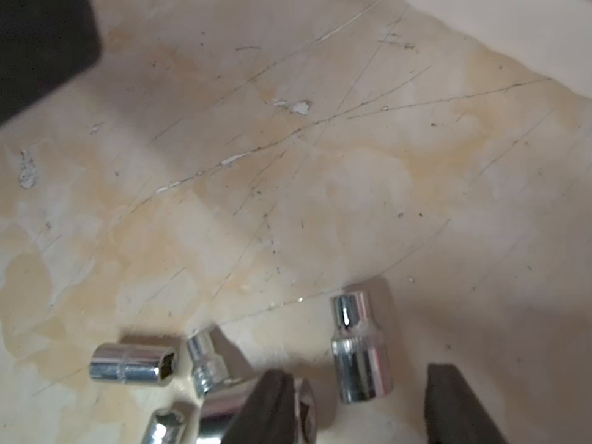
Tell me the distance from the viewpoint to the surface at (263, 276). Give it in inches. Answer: 6.1 inches
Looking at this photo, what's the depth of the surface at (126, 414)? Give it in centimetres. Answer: 16.2 centimetres
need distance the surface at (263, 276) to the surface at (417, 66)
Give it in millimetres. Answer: 93 millimetres
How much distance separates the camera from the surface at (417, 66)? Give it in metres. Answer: 0.148 metres
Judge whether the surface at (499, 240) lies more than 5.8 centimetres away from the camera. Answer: Yes
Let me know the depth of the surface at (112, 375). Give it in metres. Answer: 0.155 metres
